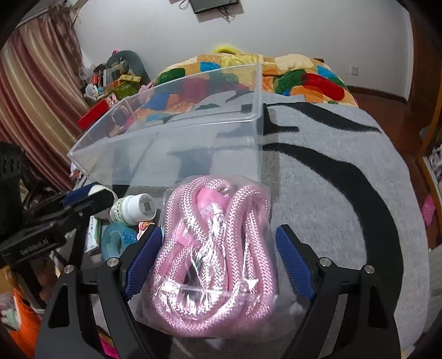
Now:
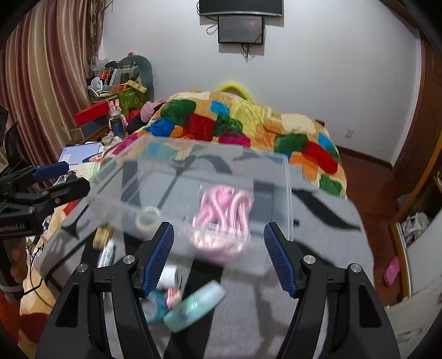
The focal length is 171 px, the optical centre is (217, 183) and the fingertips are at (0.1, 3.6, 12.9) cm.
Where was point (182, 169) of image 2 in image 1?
[169, 118]
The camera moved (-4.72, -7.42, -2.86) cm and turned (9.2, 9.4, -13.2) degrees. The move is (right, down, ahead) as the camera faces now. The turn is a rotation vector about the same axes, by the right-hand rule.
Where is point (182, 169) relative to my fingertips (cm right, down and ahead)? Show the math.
Same point in image 1: (169, 118)
Lens distortion: too large to triangulate
Depth ≈ 31.4 cm
Right of the camera = (x - centre x) · depth / focal length = (182 - 217) · 31.4 / 171 = -6.4 cm
Down from the camera = (y - centre y) · depth / focal length = (169 - 183) · 31.4 / 171 = -2.6 cm
Offset = (right, down, depth) - fingertips = (-6.4, -2.6, 31.4) - (0.1, 3.6, 12.9) = (-6.5, -6.2, 18.5) cm
Between the fingers? no
